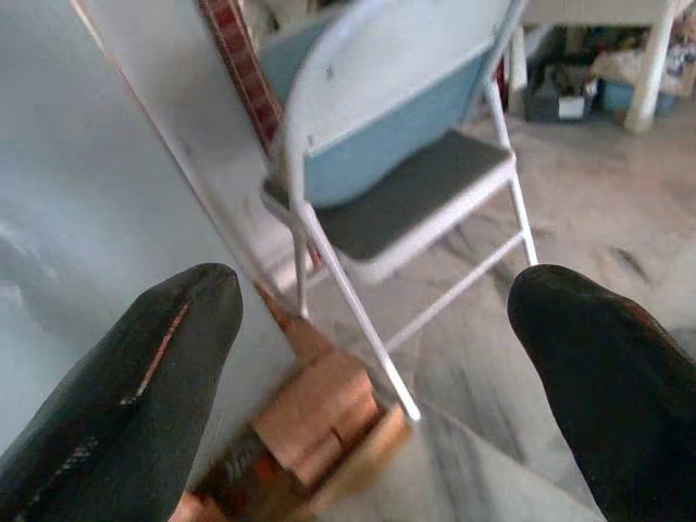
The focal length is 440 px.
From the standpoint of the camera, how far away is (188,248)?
0.563 metres

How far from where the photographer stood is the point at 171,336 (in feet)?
0.223

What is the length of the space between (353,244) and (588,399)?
24.66 inches

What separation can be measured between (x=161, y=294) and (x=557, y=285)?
0.238 ft

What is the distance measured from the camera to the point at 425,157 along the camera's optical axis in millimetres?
822

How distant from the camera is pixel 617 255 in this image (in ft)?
3.383

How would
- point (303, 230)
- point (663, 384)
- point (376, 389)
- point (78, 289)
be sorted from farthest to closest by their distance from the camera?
point (376, 389)
point (303, 230)
point (78, 289)
point (663, 384)

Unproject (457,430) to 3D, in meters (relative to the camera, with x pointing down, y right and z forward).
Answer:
(0.330, 0.207, 0.852)

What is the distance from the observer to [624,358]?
67 mm

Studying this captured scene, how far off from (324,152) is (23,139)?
0.328 m

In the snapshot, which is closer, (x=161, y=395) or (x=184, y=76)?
(x=161, y=395)

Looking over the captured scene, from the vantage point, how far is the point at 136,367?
6.2 centimetres

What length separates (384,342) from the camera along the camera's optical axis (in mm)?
1034

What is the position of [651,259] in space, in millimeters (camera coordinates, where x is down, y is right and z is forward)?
(-1, 686, 998)

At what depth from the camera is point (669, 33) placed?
1163 mm

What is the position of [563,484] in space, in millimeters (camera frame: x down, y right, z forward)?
(383, 364, 747)

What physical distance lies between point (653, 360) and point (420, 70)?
588 mm

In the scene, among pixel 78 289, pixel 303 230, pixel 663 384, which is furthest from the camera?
pixel 303 230

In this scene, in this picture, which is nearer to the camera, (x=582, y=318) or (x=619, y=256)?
(x=582, y=318)

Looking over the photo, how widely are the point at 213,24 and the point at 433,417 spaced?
2.954 feet

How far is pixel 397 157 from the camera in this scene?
78.6 cm

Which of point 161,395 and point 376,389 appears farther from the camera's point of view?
point 376,389

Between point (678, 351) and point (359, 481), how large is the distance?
0.853 m
